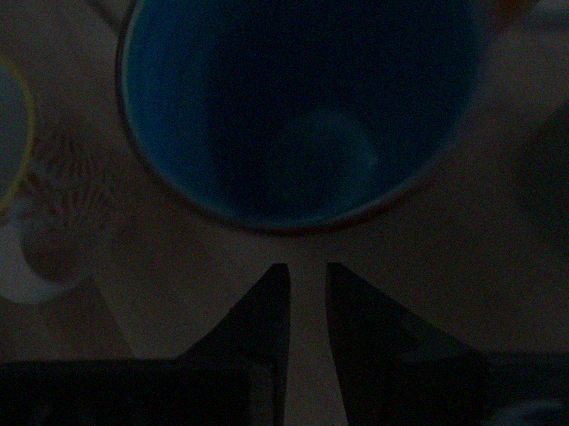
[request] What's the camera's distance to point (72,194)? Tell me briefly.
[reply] Close to 0.170 m.
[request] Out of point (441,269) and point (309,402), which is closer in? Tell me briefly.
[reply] Should be point (441,269).
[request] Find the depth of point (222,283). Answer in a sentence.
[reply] That's 0.235 m.
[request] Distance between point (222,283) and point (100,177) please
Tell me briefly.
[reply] Around 0.093 m, point to point.
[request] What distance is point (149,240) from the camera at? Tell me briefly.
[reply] About 0.246 m from the camera.
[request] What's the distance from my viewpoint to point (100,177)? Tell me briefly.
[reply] 0.189 m, roughly.
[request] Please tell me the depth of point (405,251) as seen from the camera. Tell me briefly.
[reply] Around 0.179 m.
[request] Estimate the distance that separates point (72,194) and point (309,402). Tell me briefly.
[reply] Just about 0.166 m.
